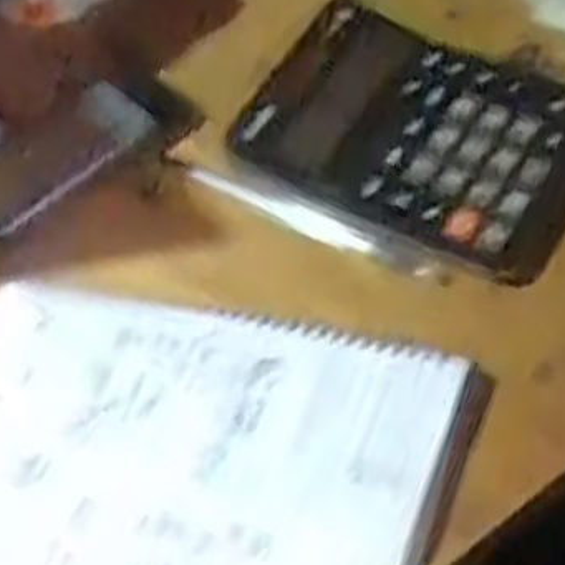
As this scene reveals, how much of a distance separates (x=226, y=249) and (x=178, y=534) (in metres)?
0.140

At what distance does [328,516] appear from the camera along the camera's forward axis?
36.9cm

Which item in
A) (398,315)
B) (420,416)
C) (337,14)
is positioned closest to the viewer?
(420,416)

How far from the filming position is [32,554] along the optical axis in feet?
1.255

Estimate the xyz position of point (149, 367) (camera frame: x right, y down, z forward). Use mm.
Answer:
(-52, 34, 418)

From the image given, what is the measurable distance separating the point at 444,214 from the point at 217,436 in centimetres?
13.3

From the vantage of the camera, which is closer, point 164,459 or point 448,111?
point 164,459

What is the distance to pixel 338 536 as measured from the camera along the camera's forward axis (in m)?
0.365

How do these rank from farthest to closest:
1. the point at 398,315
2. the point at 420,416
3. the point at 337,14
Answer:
1. the point at 337,14
2. the point at 398,315
3. the point at 420,416

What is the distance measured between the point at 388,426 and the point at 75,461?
12.0 centimetres

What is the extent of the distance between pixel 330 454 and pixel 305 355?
0.143 feet

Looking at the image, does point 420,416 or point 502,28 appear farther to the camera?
point 502,28

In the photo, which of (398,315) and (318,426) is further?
(398,315)

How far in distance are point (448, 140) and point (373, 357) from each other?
10.9 cm

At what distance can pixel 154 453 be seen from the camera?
0.396 metres

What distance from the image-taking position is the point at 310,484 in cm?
37.7

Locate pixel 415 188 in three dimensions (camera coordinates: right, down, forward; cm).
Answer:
(5.6, -4.0, 44.2)

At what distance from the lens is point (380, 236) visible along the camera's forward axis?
442 mm

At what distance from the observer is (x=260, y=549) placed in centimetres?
36.9

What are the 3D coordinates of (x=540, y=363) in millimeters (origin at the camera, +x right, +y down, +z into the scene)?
(102, 31, 398)

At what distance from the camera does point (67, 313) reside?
1.456 ft

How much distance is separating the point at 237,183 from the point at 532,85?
0.136m

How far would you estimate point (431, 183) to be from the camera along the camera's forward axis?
44.0cm
